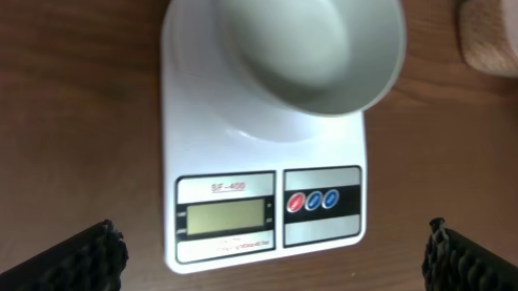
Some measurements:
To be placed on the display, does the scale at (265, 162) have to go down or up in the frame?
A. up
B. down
B
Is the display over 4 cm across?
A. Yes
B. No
B
